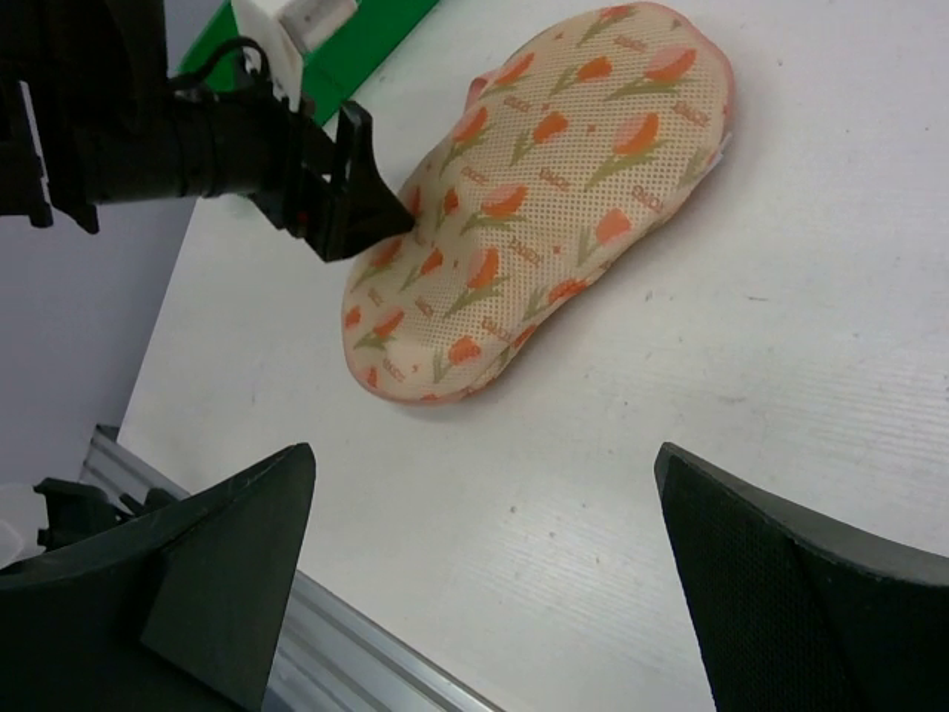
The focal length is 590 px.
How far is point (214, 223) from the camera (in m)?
0.706
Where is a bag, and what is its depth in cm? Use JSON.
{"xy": [550, 178], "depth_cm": 34.6}
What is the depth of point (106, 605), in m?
0.068
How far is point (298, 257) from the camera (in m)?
0.585
